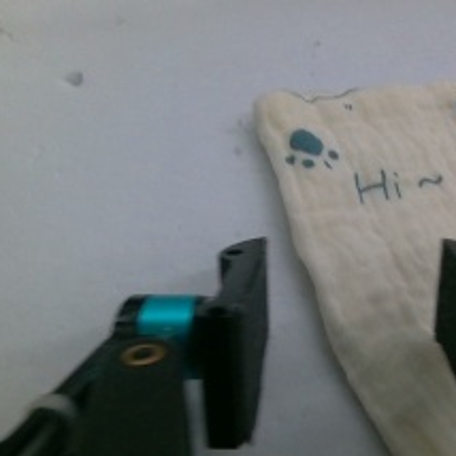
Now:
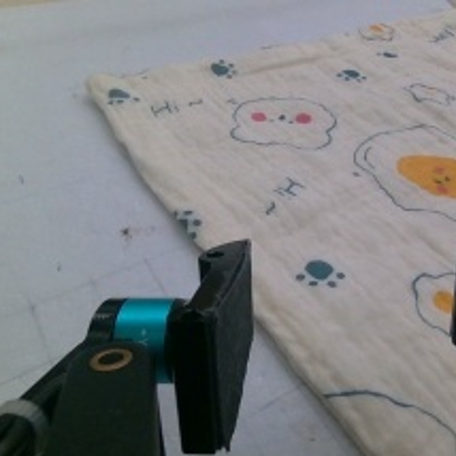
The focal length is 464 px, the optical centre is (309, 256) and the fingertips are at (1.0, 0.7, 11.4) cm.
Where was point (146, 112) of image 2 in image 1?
[346, 190]
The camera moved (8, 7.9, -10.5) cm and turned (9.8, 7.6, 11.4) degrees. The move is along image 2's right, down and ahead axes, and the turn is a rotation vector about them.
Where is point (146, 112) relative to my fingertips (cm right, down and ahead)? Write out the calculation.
In image 1: (346, 190)
Lens distortion: small
Corrected for the turn = (346, 190) rotated by (-9.8, -7.6, -11.4) degrees = (279, 270)
Disparity in y = 270 - 112 = 158 px
Pixels from centre = 270 - 256 = 14 px
Depth = (focal length * move down - pixels from centre * move ahead) / disparity = (464 * 7.9 - 14 * (-10.5)) / 158 = (3665.6 - (-147)) / 158 = 3812.6 / 158 = 24.1 cm
Right of the camera = (x - centre x) * depth / focal length = (146 - 309) * 24.1 / 464 = -8.5 cm
Down from the camera = (y - centre y) * depth / focal length = (112 - 256) * 24.1 / 464 = -7.5 cm
From the fingertips = (right, down, depth) - fingertips = (-8.5, -7.5, 24.1) - (1.0, 0.7, 11.4) = (-9.5, -8.2, 12.7) cm
Between the fingers? no
